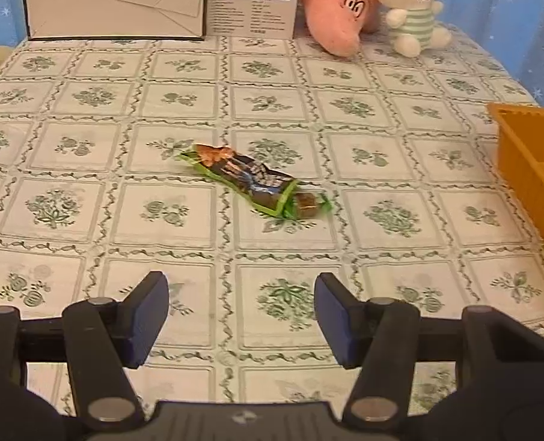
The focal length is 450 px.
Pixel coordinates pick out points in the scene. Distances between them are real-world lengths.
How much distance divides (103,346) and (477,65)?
2.482 feet

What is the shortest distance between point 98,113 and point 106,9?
0.687ft

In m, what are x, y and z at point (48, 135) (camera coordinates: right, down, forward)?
(-0.231, -0.085, 0.418)

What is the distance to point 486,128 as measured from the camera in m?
0.526

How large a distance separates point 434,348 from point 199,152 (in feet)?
1.114

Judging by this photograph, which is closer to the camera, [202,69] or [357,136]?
[357,136]

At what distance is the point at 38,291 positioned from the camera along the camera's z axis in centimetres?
30.0

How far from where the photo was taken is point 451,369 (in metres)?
0.295

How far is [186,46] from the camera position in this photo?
58.7 cm

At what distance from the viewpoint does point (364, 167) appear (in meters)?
0.445

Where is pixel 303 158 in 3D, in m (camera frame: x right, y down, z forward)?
(0.031, -0.061, 0.445)

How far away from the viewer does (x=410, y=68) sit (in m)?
0.622

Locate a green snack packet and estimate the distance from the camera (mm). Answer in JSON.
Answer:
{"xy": [255, 179], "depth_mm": 392}

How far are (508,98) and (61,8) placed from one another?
0.675 m

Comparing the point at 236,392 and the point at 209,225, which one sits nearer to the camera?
the point at 236,392

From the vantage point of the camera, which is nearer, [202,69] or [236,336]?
[236,336]

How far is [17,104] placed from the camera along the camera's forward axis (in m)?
0.446

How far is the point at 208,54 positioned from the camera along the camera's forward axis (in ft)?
1.886

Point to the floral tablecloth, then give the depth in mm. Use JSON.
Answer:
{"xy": [74, 213], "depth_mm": 356}
